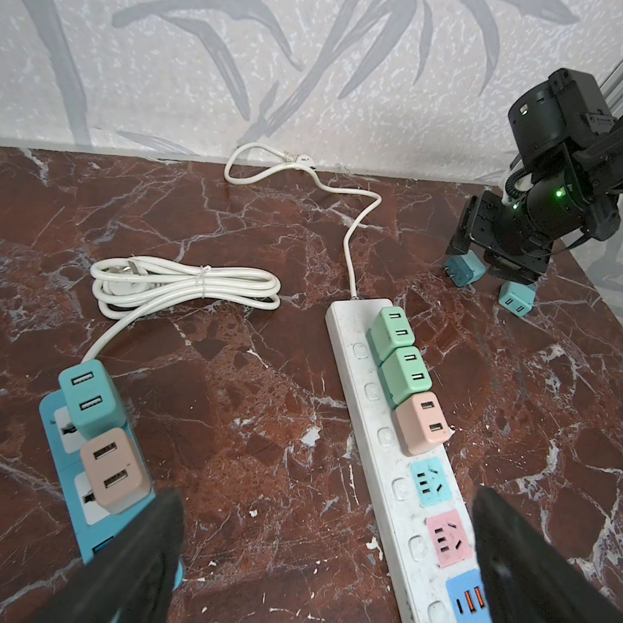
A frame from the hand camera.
Q1. If the items were numbered upward starting from the bottom of the picture, which of the blue power strip or the cube-shaped teal plug at <96, 411> gets the smaller number?
A1. the blue power strip

Q2. Pushing a blind up over this picture from the bottom, which disappears first: the blue power strip or the cube-shaped teal plug at <96, 411>?
A2. the blue power strip

